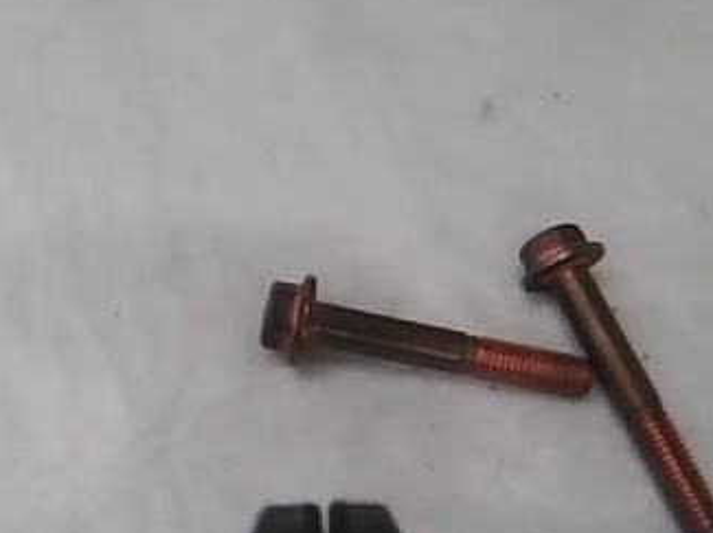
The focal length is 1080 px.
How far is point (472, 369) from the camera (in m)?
0.241
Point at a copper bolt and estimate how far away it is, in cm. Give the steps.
Location: (295, 319)
Edge pixels: (263, 315), (555, 351)
Size in the image = √((555 - 263)² + (351 - 315)²) = 294 px
Actual size ≈ 6.7 cm
Distance = focal length × actual size / size in the image = 1080 × 6.7 / 294 = 24.6 cm
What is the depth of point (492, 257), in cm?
26.4
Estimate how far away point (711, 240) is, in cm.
27.2
